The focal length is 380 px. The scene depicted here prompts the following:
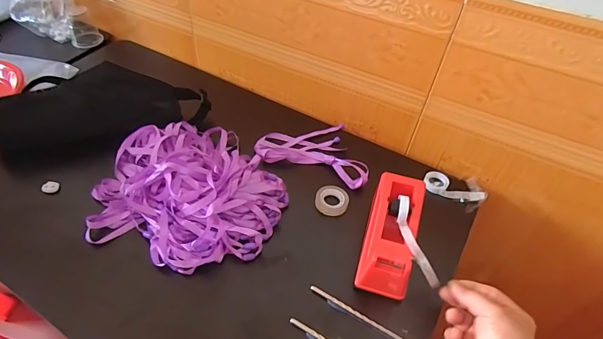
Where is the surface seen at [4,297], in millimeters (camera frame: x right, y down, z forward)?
(-971, 418, 1159)

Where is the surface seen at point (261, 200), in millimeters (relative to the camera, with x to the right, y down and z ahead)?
(-56, 43, 515)

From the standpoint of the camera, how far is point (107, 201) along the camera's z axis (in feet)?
1.754

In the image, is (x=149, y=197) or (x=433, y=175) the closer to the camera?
(x=149, y=197)

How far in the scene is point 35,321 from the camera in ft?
4.079

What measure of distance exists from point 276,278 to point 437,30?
0.390 metres

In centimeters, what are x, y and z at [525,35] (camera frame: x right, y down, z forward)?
(27.0, -16.2, 48.9)

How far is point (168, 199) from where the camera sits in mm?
488

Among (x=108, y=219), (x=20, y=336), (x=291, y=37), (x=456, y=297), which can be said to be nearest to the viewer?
(x=456, y=297)

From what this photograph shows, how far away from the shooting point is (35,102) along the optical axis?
23.62 inches

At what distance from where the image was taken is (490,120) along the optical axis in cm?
57.1

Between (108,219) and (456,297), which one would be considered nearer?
(456,297)

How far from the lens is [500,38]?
0.502 metres

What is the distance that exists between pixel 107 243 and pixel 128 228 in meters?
0.032

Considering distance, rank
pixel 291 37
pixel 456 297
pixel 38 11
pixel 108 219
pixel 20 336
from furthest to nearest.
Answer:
pixel 20 336
pixel 38 11
pixel 291 37
pixel 108 219
pixel 456 297

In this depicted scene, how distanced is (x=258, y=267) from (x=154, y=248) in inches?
5.34

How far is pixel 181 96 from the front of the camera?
2.255 ft

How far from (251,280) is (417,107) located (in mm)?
369

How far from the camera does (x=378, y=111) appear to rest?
2.150ft

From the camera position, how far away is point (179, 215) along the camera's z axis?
487mm

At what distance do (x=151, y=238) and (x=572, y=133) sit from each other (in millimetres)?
578

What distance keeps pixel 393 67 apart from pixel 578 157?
28.6cm

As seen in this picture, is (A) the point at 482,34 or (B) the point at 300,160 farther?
(B) the point at 300,160
